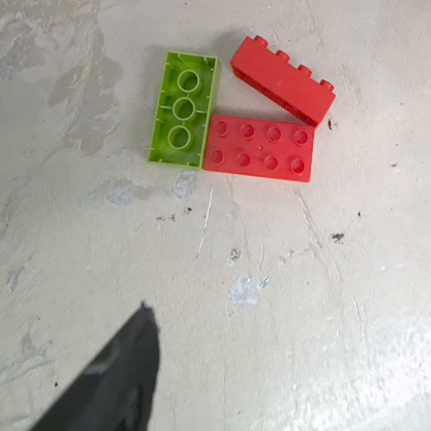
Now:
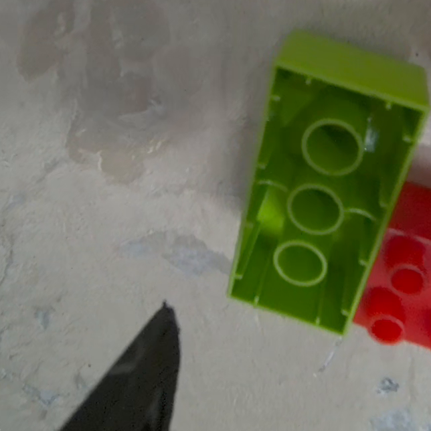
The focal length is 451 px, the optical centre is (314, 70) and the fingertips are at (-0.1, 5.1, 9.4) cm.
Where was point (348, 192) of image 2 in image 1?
[194, 98]
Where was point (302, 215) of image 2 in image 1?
[179, 112]
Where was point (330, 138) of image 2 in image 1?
[187, 77]
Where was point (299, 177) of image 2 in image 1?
[177, 96]
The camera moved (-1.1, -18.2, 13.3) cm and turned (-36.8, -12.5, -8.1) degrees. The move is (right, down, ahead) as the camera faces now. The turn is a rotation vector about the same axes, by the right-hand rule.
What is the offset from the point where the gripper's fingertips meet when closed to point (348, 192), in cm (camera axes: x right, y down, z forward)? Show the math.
Same point in image 1: (194, 98)
Lens distortion: small
Without the rotation = (194, 98) rotated by (36.8, 12.5, 8.1) degrees = (305, -235)
Shift in y = -235 − 192 = -427 px
Pixels from centre = -235 − 70 = -305 px
Depth = (focal length × move down − pixels from centre × move ahead) ÷ shift = (451 × (-18.2) − (-305) × 13.3) ÷ (-427) = (-8208.2 − (-4056.5)) ÷ (-427) = -4151.7 ÷ (-427) = 9.7 cm
Right of the camera = (x − centre x) × depth ÷ focal length = (348 − 314) × 9.7 ÷ 451 = 0.7 cm
Down from the camera = (y − centre y) × depth ÷ focal length = (192 − 70) × 9.7 ÷ 451 = 2.6 cm
From the fingertips = (right, down, depth) − fingertips = (0.7, 2.6, 9.7) − (-0.1, 5.1, 9.4) = (0.8, -2.5, 0.3) cm
Would the fingertips close on that exact spot? no
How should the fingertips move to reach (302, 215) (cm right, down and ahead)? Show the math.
Same point in image 1: (179, 112)
Lens distortion: small
Without the rotation = (179, 112) rotated by (36.8, 12.5, 8.1) degrees = (288, -217)
Shift in y = -217 − 215 = -432 px
Pixels from centre = -217 − 70 = -287 px
Depth = (focal length × move down − pixels from centre × move ahead) ÷ shift = (451 × (-18.2) − (-287) × 13.3) ÷ (-432) = (-8208.2 − (-3817.1)) ÷ (-432) = -4391.1 ÷ (-432) = 10.2 cm
Right of the camera ≈ -0.3 cm
Down from the camera ≈ 3.1 cm
From the fingertips = (right, down, depth) − fingertips = (-0.3, 3.1, 10.2) − (-0.1, 5.1, 9.4) = (-0.2, -2.0, 0.8) cm
Would the fingertips close on that exact spot? no
